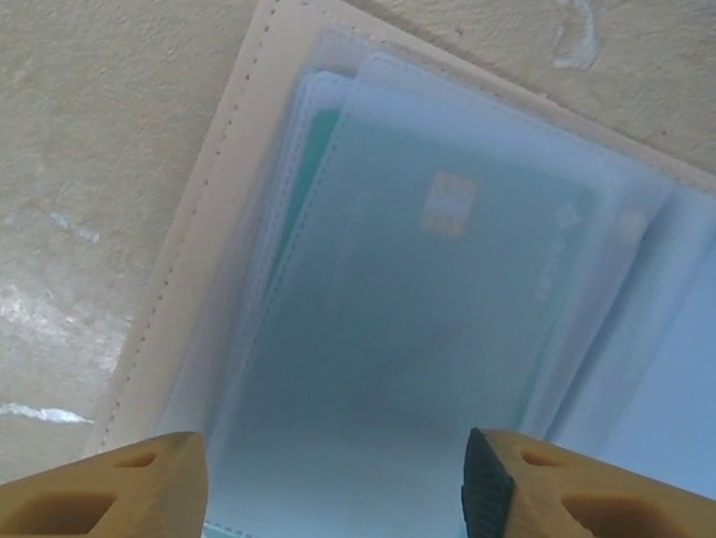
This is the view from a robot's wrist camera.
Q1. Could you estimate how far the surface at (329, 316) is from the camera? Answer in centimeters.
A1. 11.1 centimeters

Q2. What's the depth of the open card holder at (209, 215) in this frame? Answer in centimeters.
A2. 11.5 centimeters

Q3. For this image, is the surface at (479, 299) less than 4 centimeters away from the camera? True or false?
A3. false

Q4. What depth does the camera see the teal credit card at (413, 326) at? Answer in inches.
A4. 4.4 inches

